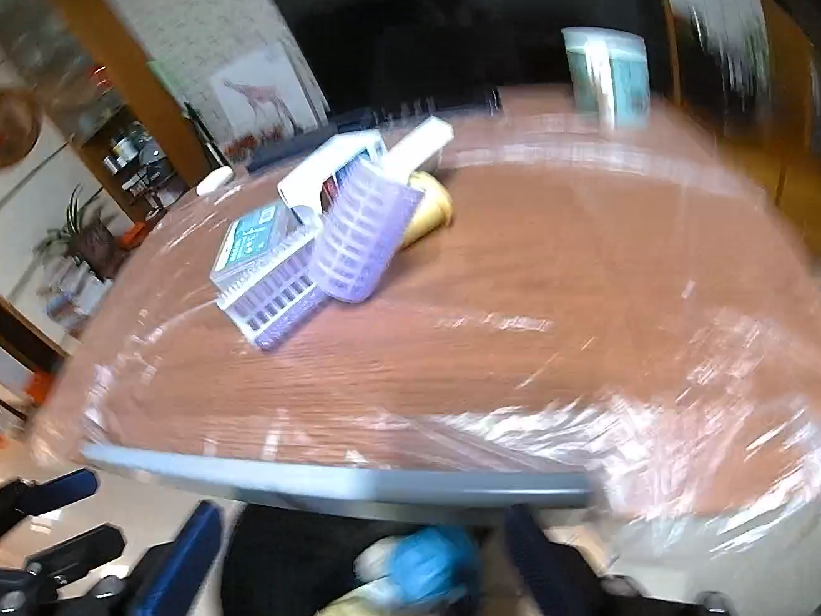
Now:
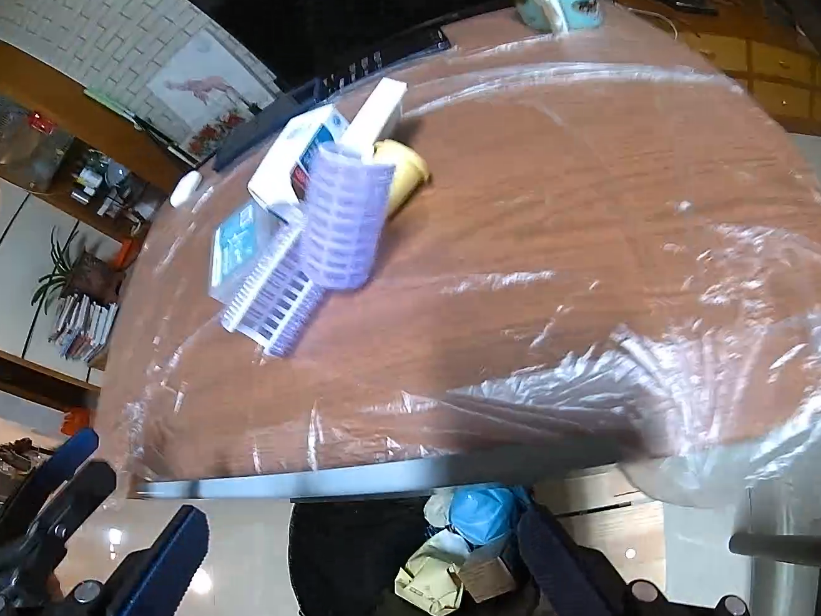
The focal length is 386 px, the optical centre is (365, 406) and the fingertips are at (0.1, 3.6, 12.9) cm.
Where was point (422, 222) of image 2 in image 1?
[434, 257]
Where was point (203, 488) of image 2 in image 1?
[150, 461]
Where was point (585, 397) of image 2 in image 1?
[560, 447]
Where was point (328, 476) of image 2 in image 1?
[284, 472]
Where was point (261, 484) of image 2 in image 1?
[213, 468]
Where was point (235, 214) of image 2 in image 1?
[257, 211]
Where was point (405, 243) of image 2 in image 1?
[413, 272]
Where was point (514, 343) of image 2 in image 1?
[500, 383]
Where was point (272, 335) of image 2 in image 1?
[260, 329]
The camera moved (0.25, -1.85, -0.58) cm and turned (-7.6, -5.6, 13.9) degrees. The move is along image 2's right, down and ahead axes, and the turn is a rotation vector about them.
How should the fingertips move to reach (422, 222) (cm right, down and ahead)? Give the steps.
In image 1: (434, 257)
Lens distortion: too large to triangulate
Depth ≈ 19.7 cm
Right of the camera ≈ 3.2 cm
Down from the camera ≈ -10.4 cm
Offset = (right, down, depth) − fingertips = (3.2, -10.4, 19.7) − (0.1, 3.6, 12.9) = (3.1, -14.0, 6.8) cm
Is that point where the fingertips would close? no
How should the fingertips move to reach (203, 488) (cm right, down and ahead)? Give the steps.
In image 1: (150, 461)
Lens distortion: too large to triangulate
Depth ≈ 20.7 cm
Right of the camera ≈ -9.4 cm
Down from the camera ≈ 4.8 cm
Offset = (right, down, depth) − fingertips = (-9.4, 4.8, 20.7) − (0.1, 3.6, 12.9) = (-9.5, 1.2, 7.8) cm
Is that point where the fingertips would close? no
